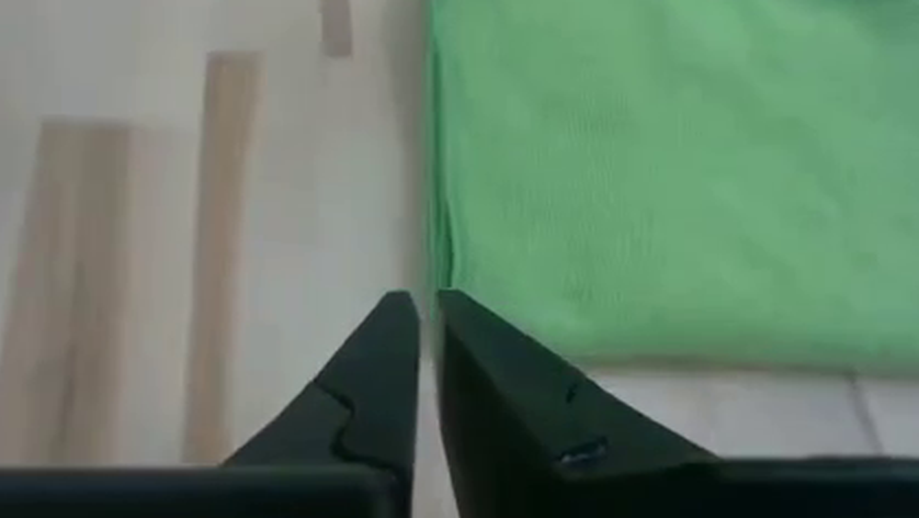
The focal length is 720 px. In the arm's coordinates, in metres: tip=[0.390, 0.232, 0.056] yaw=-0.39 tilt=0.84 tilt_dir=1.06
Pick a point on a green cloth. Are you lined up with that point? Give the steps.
Green cloth: at (742, 113)
Where the gripper would land if lowered straight down: (360, 403)
Offset right in the picture ≈ 0.125 m
Offset up in the picture ≈ 0.095 m
Picture right, in the arm's axes = (cos(yaw), sin(yaw)) = (cos(-0.39), sin(-0.39)) = (0.925, -0.380)
Picture up, in the arm's axes = (-sin(yaw), cos(yaw)) = (0.380, 0.925)
Move = offset right * picture right + offset up * picture up = 0.125 * (0.925, -0.380) + 0.095 * (0.380, 0.925) = (0.152, 0.040) m
New position = tip + move = (0.390, 0.232) + (0.152, 0.040) = (0.542, 0.272) m
Length of the move = sqrt(0.152^2 + 0.040^2) = 0.157 m
Lined up (within 0.02 m)? 0.157 >= 0.02, so no
